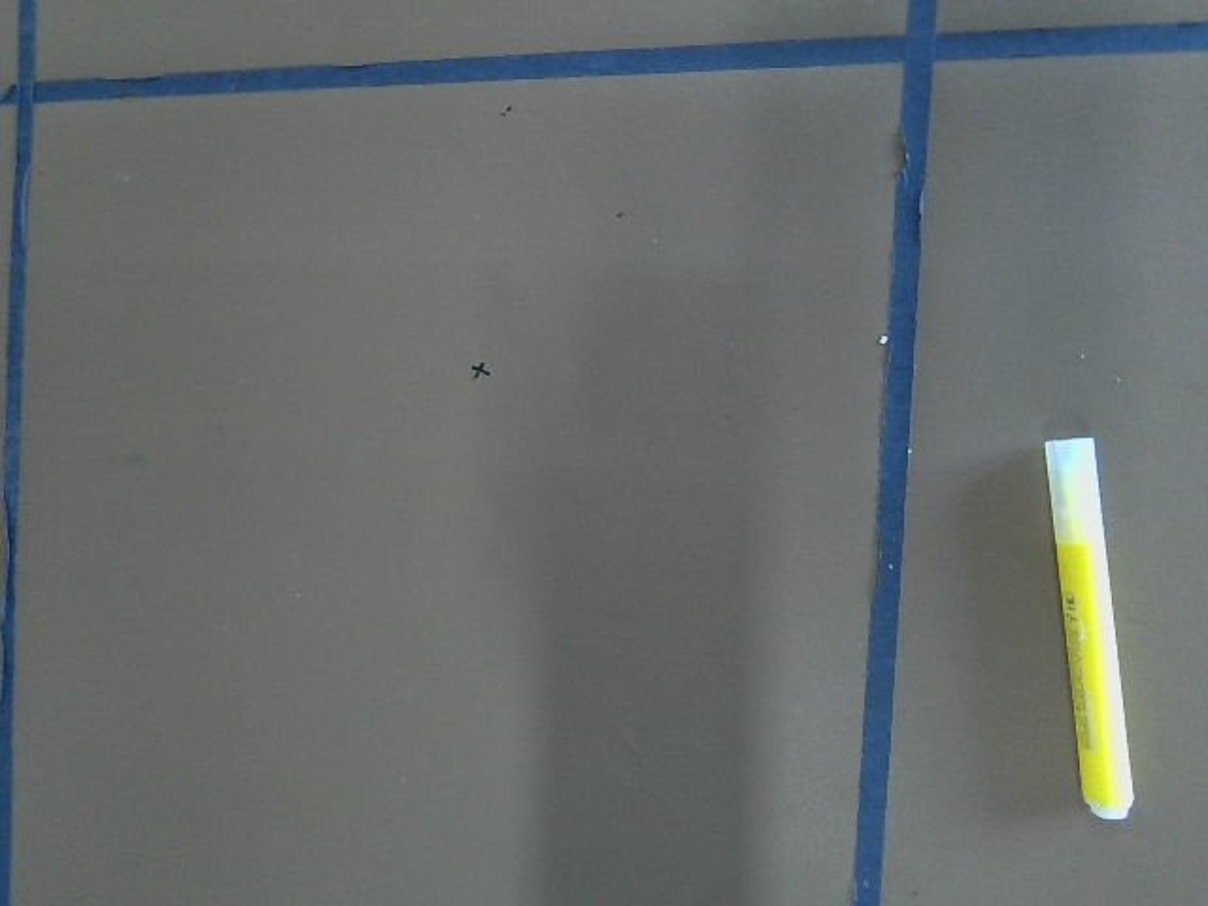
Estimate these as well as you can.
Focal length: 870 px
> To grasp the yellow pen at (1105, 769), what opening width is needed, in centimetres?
1.6 centimetres
